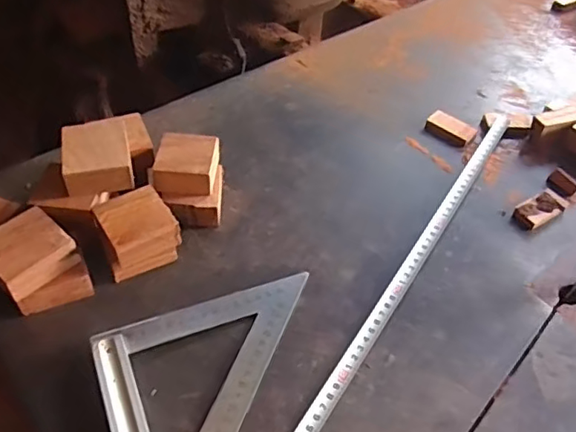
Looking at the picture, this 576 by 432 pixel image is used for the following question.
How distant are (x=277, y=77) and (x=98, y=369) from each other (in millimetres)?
433

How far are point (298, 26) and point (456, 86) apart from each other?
0.47 metres

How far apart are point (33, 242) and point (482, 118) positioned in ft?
1.70

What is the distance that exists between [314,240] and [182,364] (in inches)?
6.82

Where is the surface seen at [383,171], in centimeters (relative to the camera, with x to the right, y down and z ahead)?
(10.4, -4.9, 60.3)

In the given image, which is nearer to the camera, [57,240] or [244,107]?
[57,240]

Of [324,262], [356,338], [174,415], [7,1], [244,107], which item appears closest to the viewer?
[174,415]

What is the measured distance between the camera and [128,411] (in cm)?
40.0

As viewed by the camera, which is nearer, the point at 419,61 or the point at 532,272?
the point at 532,272

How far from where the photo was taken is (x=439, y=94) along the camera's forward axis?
711mm

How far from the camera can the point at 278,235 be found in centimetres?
53.4

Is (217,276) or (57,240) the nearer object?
(57,240)

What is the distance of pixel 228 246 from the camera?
52.1 cm

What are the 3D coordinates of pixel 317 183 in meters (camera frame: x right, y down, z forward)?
(0.031, -0.034, 0.586)

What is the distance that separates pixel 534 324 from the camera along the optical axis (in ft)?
1.59

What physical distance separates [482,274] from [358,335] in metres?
0.14

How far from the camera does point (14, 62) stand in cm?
142.4

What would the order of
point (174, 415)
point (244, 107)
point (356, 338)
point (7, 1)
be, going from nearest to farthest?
1. point (174, 415)
2. point (356, 338)
3. point (244, 107)
4. point (7, 1)

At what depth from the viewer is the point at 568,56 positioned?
79.9cm

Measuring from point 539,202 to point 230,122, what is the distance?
1.140ft

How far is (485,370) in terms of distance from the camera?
0.45 m

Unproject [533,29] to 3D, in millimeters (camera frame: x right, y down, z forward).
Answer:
(375, -285, 843)

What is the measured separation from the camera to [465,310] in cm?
49.1
